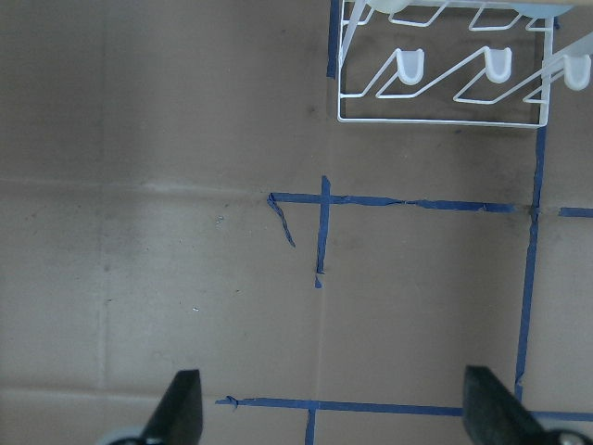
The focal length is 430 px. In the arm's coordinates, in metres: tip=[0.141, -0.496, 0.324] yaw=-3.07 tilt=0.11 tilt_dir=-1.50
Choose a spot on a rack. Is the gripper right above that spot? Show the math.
Rack: at (445, 93)
Spot straight below the gripper: (310, 272)
Offset right in the picture ≈ 0.153 m
Offset up in the picture ≈ 0.198 m
Picture right, in the arm's axes = (cos(yaw), sin(yaw)) = (cos(-3.07), sin(-3.07)) = (-0.997, -0.072)
Picture up, in the arm's axes = (-sin(yaw), cos(yaw)) = (0.072, -0.997)
Move = offset right · picture right + offset up · picture up = 0.153 · (-0.997, -0.072) + 0.198 · (0.072, -0.997) = (-0.138, -0.208) m
New position = tip + move = (0.141, -0.496) + (-0.138, -0.208) = (0.003, -0.704) m
Length of the move = √((-0.138)² + (-0.208)²) = 0.250 m
Lined up (within 0.02 m)? 0.250 ≥ 0.02, so no
